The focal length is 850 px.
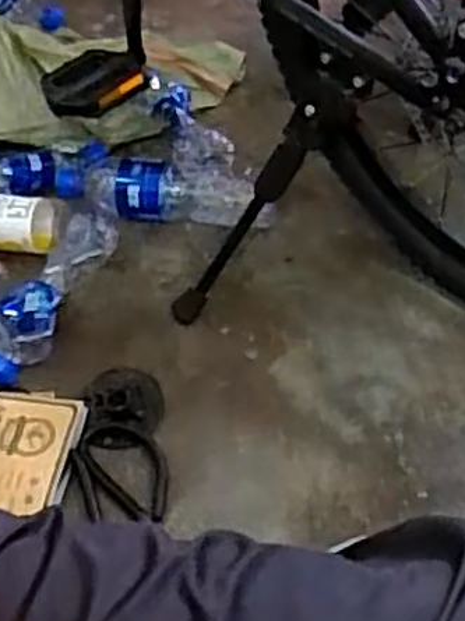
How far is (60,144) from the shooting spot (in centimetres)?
96.7

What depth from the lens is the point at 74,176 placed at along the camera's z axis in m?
0.924

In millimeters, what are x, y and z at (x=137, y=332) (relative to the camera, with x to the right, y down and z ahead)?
(-88, 20, 826)

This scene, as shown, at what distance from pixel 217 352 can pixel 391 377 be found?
0.539 feet

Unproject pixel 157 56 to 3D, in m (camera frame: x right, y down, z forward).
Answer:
(-0.090, -0.307, 1.023)

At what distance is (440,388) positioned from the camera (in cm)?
76.4

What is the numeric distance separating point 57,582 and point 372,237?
0.638 meters

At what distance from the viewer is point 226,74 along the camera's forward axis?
1.038m

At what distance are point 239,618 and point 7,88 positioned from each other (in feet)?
2.585

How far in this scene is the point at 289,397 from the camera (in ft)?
2.536

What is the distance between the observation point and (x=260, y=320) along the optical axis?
0.828m

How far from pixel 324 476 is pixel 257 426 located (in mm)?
76

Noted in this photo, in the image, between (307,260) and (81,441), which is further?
(307,260)

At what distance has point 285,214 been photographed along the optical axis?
90.9cm

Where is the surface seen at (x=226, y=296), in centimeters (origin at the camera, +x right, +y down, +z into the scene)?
(-0.4, -1.5, 84.4)

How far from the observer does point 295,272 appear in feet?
2.832

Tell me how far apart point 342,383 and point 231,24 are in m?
0.642

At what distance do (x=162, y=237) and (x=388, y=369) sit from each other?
0.937ft

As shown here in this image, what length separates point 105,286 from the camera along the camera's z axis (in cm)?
86.4
